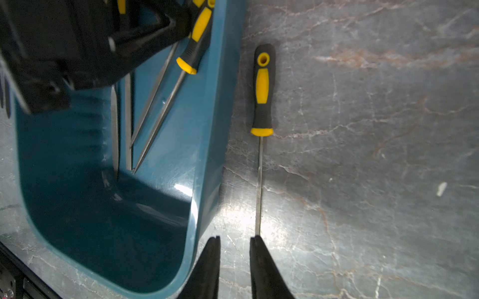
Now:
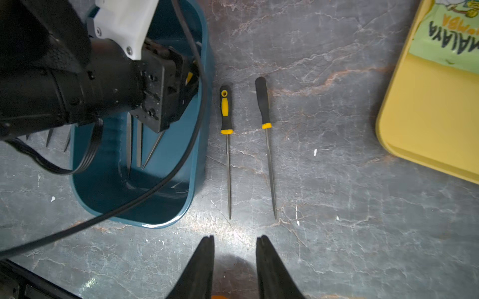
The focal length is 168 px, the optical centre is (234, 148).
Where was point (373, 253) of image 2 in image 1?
out of view
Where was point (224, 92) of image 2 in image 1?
[262, 57]
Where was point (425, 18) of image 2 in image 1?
out of view
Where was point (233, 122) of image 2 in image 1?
[274, 115]
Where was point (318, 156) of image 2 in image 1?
[446, 198]
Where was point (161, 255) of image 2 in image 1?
hidden
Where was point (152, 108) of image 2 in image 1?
moved
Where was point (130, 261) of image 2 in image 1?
hidden
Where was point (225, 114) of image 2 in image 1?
[262, 100]
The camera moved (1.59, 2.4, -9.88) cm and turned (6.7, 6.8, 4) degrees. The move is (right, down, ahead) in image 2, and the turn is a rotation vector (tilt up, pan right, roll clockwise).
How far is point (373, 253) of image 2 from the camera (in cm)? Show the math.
Same point in image 1: out of view, so can't triangulate
Depth ≈ 20.7 cm
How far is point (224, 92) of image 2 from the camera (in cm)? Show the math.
Same point in image 1: (262, 57)
Lens distortion: small, but non-square pixels can throw off triangulation
Depth ≈ 22.8 cm
